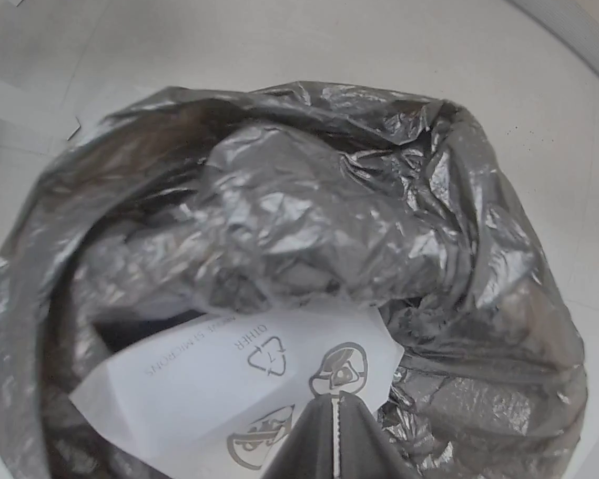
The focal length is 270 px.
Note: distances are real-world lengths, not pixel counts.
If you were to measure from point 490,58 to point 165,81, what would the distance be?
43.3 centimetres

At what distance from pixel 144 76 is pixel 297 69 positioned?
0.19 m

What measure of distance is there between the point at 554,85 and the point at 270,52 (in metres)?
0.45

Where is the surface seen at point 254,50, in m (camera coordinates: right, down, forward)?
(-0.057, -0.221, 0.286)

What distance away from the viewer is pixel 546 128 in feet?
0.99

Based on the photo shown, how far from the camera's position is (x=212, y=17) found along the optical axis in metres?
0.28

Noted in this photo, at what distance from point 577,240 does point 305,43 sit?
50.7 centimetres

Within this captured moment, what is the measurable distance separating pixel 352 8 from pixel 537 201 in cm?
36.9

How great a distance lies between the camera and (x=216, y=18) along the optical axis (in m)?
0.28

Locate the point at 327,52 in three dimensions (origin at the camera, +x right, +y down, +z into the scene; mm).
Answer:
(28, -222, 288)

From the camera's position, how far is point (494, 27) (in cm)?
28.8

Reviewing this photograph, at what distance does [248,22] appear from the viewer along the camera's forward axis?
0.28m

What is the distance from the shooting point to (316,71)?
0.950 feet

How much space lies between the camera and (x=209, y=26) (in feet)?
0.93

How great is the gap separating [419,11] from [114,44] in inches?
15.97

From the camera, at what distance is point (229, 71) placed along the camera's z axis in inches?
11.31

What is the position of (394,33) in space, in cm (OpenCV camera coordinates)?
(11.4, -26.5, 28.7)

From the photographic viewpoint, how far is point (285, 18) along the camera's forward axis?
0.28 m
